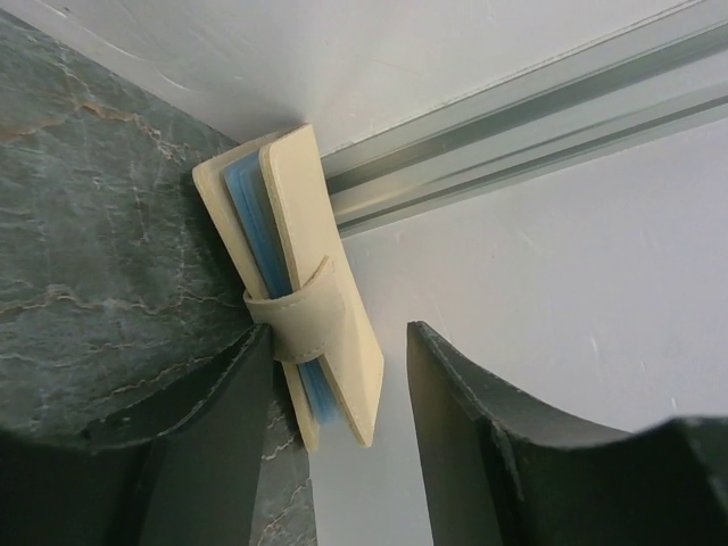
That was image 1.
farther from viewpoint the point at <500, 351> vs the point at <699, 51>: the point at <500, 351>
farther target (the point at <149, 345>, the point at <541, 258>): the point at <541, 258>
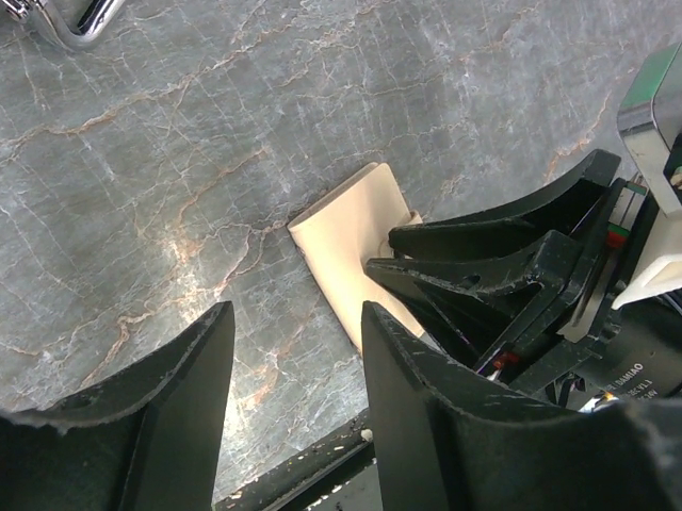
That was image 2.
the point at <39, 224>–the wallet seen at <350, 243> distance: 15.5 cm
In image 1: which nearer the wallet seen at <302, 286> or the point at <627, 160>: the wallet seen at <302, 286>
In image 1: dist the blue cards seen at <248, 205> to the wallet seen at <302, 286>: 2.8 cm
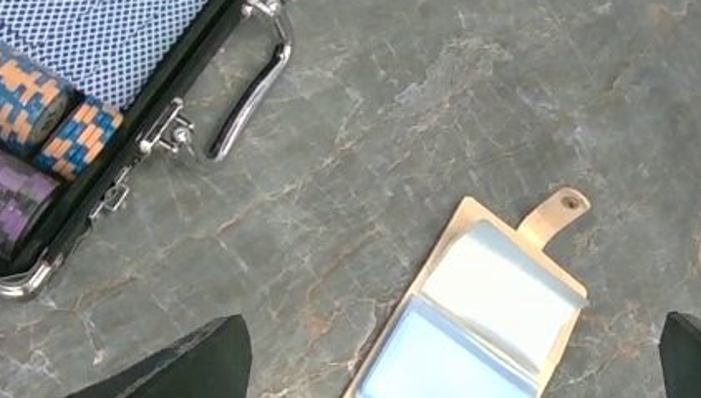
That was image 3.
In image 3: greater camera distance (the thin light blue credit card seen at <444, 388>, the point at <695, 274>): the point at <695, 274>
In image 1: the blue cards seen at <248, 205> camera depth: 14.0 cm
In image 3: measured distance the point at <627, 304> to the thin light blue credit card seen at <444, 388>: 15.5 cm
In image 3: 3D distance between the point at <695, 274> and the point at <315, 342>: 28.6 cm
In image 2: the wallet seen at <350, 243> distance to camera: 26.6 cm
